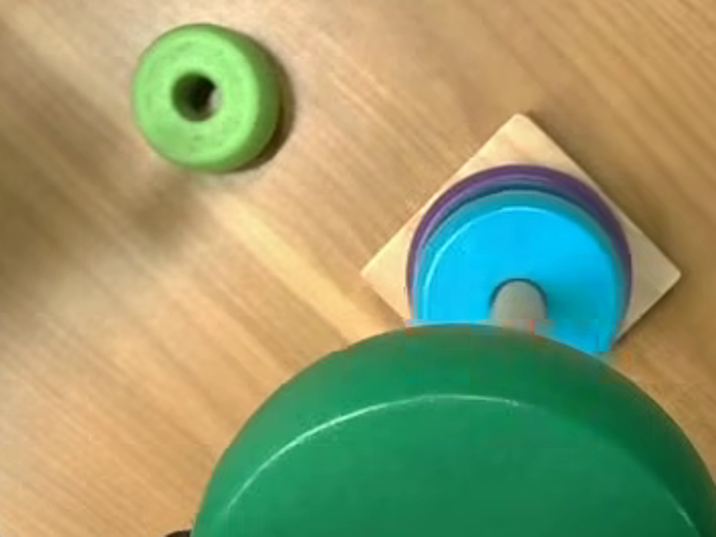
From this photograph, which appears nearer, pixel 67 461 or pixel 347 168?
pixel 347 168

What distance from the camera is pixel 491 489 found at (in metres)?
0.080

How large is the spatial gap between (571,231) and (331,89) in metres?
0.125

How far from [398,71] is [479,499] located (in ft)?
0.781

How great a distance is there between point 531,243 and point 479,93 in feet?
0.306

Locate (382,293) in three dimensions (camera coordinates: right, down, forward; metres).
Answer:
(0.010, 0.009, 0.291)

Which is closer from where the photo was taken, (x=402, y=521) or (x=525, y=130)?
(x=402, y=521)

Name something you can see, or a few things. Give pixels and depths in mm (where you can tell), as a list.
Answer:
- dark green ring [452,449]
- peg [515,305]: 205 mm

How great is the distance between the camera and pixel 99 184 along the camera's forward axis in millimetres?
326

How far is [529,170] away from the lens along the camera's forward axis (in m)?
0.261

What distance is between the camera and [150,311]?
1.085 feet

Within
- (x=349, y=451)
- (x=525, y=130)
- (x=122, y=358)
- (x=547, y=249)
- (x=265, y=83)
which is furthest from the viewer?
(x=122, y=358)

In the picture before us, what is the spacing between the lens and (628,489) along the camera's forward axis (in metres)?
0.077

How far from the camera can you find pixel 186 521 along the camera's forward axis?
1.121ft

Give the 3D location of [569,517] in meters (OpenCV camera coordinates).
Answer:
(0.022, 0.026, 0.079)

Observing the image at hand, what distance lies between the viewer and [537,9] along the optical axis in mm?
284

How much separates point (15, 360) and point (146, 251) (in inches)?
3.00

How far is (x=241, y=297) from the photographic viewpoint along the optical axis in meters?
0.323
